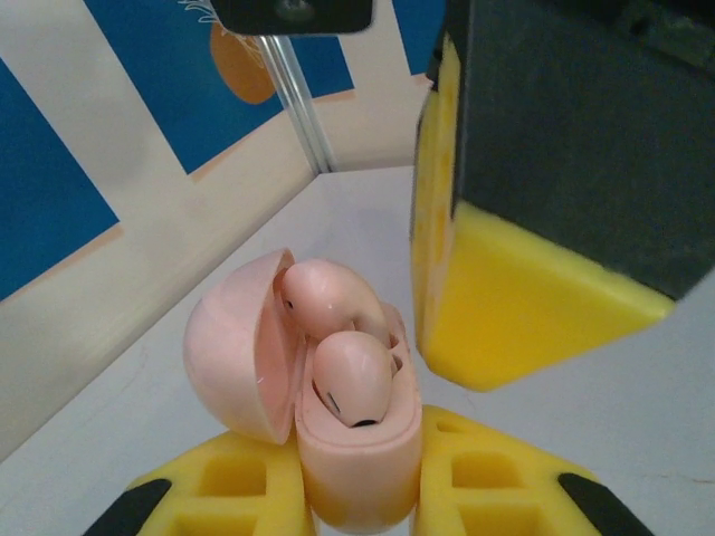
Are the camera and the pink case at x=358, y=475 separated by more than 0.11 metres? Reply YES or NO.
NO.
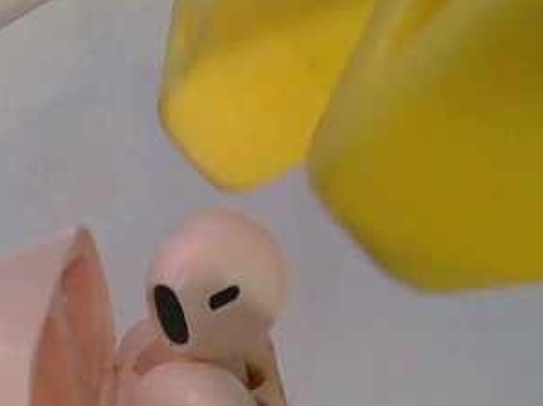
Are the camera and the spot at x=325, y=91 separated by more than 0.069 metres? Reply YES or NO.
YES.
